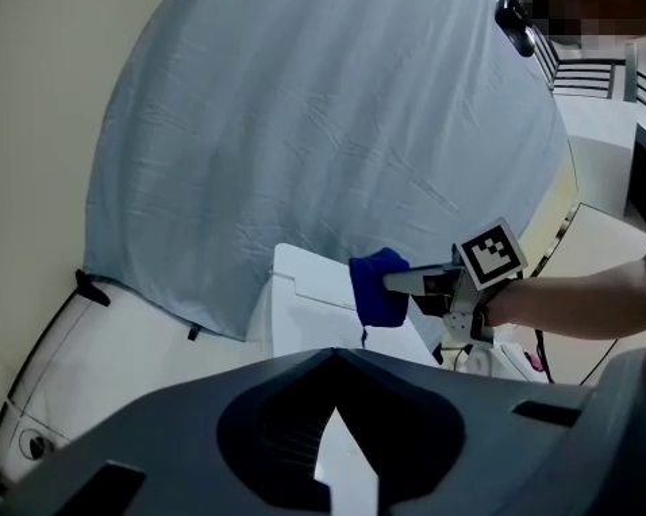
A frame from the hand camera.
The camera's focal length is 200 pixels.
Operator: How far off is the surface at [291, 169] from the surface at [398, 153]?
Robot: 34.2 cm
Operator: Camera-to-surface at [291, 169] range?
Robot: 56.3 cm
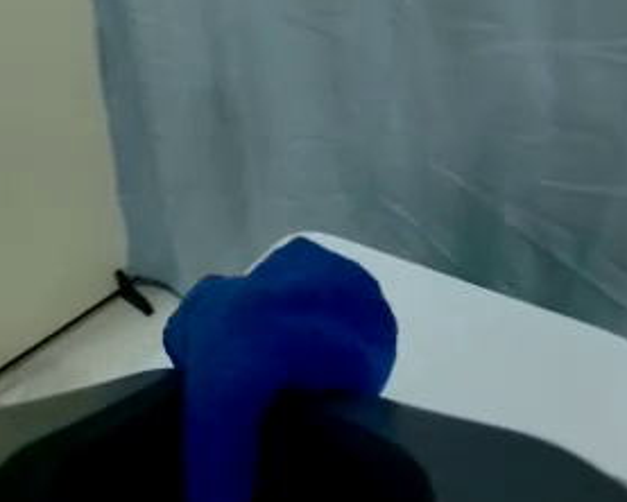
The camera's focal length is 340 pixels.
Operator: How far off is the surface at [508, 313] from the surface at [399, 209]?
Robot: 20.0 cm
Operator: Camera-to-surface at [107, 35] range?
Robot: 62.3 cm
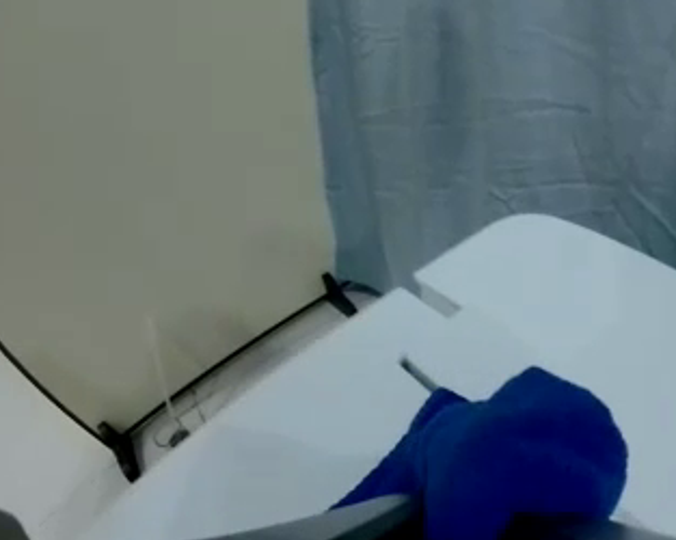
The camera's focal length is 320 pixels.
Operator: How far off is the surface at [353, 430] from the surface at [294, 273]?
Robot: 82.4 cm
Operator: Camera-to-surface at [186, 262] range?
Robot: 78.7 cm
